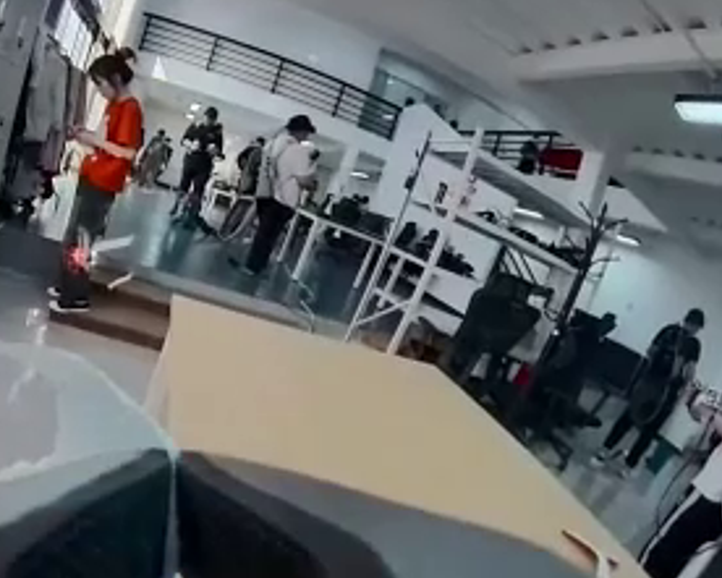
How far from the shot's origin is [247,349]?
0.97 metres

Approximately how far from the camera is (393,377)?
126.7 cm

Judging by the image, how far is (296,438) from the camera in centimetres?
72.3

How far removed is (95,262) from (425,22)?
10.248 feet

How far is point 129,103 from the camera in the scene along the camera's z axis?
1.65m

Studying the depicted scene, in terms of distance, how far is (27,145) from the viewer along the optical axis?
2.04 meters

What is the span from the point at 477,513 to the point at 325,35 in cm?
623.8

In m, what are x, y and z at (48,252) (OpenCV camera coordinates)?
(-2.107, -0.233, 2.105)

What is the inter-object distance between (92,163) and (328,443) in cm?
185.8

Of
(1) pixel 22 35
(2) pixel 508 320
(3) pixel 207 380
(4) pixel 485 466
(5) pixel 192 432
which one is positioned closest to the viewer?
(5) pixel 192 432

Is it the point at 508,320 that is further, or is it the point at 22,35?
the point at 508,320

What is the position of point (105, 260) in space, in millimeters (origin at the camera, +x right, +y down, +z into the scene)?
(-1855, -198, 2487)

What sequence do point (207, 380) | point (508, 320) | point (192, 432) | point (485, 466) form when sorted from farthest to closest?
point (508, 320) → point (485, 466) → point (207, 380) → point (192, 432)

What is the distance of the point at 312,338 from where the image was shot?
4.173ft

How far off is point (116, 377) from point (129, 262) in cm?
134.1

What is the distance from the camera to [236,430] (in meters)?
0.65

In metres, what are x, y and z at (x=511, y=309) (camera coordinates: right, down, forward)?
(0.911, 0.129, 2.560)

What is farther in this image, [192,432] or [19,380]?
[19,380]

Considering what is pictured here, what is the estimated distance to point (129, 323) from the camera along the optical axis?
2.08 m

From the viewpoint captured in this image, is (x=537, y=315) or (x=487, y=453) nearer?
(x=487, y=453)

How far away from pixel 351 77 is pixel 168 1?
2.95 m

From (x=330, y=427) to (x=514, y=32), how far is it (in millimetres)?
3307

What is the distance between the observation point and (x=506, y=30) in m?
2.90
